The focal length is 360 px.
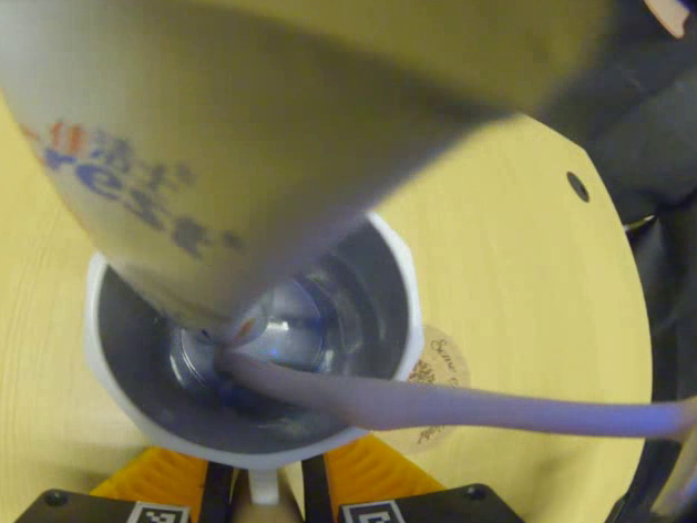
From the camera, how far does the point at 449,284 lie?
0.228 m

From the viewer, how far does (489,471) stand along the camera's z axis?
187 mm

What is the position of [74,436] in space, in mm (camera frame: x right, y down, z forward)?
(-116, 92, 105)

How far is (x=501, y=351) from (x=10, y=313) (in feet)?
0.976

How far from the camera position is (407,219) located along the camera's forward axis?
0.237 metres

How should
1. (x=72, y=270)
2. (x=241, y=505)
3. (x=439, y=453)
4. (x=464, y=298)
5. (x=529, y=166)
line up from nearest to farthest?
1. (x=241, y=505)
2. (x=72, y=270)
3. (x=439, y=453)
4. (x=464, y=298)
5. (x=529, y=166)

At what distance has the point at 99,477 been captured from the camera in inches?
4.00

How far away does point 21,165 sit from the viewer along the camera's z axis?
14.0cm

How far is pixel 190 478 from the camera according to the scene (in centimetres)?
7.8

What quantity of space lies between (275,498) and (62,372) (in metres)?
0.117

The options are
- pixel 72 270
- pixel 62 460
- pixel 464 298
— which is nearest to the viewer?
pixel 62 460

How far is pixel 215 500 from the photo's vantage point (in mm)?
70

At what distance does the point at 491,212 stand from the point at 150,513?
0.305 m

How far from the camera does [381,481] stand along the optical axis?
86mm

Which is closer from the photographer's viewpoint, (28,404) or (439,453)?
(28,404)

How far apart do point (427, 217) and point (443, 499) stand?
0.203 m

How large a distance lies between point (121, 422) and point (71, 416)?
25mm

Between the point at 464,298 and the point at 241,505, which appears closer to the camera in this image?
the point at 241,505

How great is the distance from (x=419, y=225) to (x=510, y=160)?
189 mm

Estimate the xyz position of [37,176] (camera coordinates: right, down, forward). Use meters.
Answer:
(-0.179, -0.060, 0.143)

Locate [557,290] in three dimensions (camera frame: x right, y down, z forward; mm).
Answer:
(197, 29, 287)

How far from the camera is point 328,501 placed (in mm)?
76
